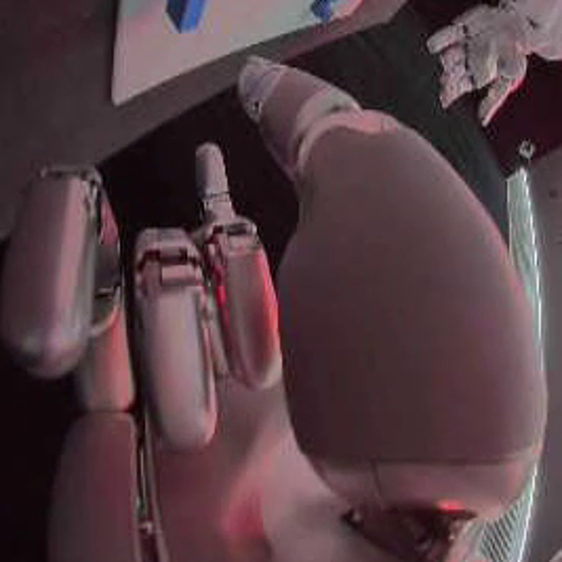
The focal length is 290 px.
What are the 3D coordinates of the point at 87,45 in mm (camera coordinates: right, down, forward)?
(-104, -92, 105)

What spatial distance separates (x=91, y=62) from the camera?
0.385ft

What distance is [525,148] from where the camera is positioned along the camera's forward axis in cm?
196.3

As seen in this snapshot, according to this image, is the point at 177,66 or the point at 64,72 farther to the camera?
the point at 177,66

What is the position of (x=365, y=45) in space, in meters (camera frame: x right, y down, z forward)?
(0.473, -1.026, 1.283)

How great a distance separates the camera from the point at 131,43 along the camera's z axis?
0.123 meters

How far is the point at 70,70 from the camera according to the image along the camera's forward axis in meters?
0.109

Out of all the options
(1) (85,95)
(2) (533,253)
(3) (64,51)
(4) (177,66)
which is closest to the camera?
(3) (64,51)

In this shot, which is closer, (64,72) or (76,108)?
(64,72)

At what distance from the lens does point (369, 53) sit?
1.286 m

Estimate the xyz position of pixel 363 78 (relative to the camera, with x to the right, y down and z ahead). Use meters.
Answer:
(0.409, -0.782, 1.197)

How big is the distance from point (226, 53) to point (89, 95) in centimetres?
12.6

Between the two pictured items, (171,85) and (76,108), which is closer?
(76,108)

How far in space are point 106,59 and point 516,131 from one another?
10.151 ft

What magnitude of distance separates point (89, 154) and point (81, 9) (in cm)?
12.1

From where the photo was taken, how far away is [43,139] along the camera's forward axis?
0.132 m

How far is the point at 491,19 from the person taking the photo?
0.792ft

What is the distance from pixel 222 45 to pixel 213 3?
0.057 m

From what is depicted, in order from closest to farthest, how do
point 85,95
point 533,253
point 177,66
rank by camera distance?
point 85,95, point 177,66, point 533,253

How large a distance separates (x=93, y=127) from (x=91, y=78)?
0.045 meters

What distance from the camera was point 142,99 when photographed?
0.188 m

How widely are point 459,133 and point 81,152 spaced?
2266 millimetres

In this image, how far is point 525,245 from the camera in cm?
165.9
